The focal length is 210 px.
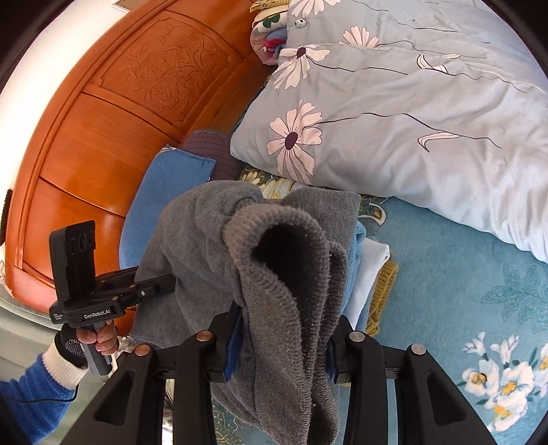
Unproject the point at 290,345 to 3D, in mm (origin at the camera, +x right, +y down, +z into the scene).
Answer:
(4, 36, 67)

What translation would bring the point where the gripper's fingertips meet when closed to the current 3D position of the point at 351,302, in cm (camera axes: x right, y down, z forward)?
(5.5, 1.0, 2.1)

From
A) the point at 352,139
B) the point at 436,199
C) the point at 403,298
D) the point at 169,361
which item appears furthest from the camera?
the point at 352,139

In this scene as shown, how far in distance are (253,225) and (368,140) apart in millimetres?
247

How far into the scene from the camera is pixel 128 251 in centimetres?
41.6

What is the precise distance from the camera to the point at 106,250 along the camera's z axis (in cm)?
45.8

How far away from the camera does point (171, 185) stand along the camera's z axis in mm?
425

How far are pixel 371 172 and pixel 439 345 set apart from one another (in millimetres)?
237

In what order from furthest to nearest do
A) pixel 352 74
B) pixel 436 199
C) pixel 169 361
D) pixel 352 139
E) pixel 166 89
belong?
1. pixel 166 89
2. pixel 352 74
3. pixel 352 139
4. pixel 436 199
5. pixel 169 361

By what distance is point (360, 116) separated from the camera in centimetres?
24.5

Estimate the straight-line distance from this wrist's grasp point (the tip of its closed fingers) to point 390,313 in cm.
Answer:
17.9

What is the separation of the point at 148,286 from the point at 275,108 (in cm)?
39.7

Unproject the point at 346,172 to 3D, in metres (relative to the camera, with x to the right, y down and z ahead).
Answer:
(0.094, -0.095, 0.270)

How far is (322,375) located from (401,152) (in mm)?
246

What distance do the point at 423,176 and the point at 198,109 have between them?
622mm

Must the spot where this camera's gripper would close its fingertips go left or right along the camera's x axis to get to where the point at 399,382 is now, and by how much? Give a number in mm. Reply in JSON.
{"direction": "right", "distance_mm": 46}

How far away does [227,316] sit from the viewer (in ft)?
0.29

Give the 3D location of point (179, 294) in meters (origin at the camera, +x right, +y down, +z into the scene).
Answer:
(-0.084, 0.045, 0.161)

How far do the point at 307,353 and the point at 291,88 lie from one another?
486 millimetres

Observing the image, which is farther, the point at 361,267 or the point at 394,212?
the point at 394,212

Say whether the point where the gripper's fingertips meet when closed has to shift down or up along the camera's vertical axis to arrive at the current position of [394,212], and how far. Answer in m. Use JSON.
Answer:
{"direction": "up", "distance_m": 0.076}

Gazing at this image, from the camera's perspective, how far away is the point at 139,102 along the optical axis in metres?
0.39

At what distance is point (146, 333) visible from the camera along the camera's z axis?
180 mm

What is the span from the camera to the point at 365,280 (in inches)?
6.00

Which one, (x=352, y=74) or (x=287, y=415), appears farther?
(x=352, y=74)

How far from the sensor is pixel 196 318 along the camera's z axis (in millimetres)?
143

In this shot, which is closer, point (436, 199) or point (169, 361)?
point (169, 361)
